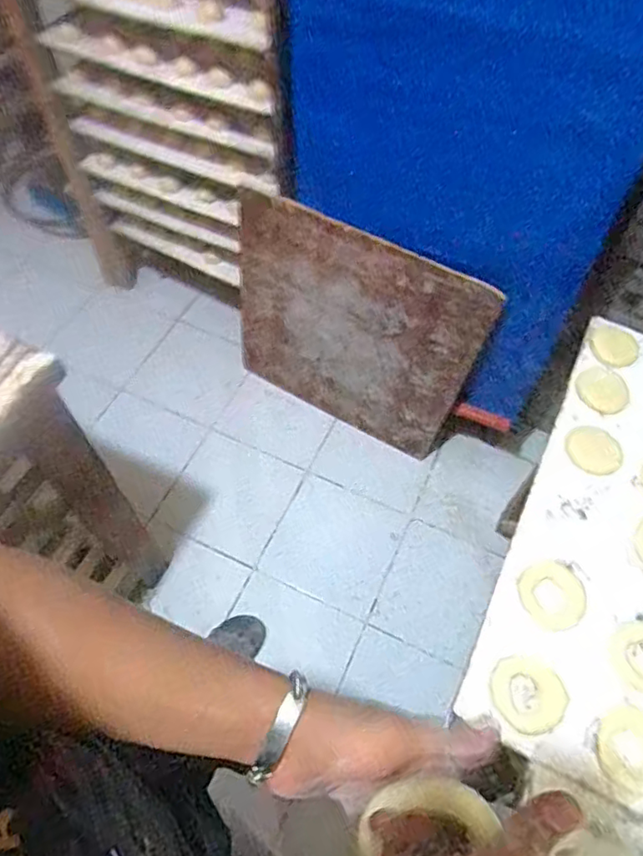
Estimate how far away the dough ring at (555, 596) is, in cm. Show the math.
Endpoints: (517, 594), (586, 595)
True size ~ 7.3 cm
Apparent size = sqrt((586 - 517)**2 + (595 - 594)**2) = 69 px
Focal length ~ 580 px
Distance from the camera = focal length * true size / apparent size = 580 * 7.3 / 69 = 61.4 cm
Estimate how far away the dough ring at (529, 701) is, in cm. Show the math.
Endpoints: (490, 696), (568, 696)
True size ~ 7.6 cm
Apparent size = 568 - 490 = 78 px
Distance from the camera = focal length * true size / apparent size = 580 * 7.6 / 78 = 56.5 cm
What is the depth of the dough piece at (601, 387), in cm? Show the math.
Endpoints: (575, 390), (629, 390)
True size ~ 7.0 cm
Apparent size = 629 - 575 = 54 px
Distance from the camera = focal length * true size / apparent size = 580 * 7.0 / 54 = 75.2 cm
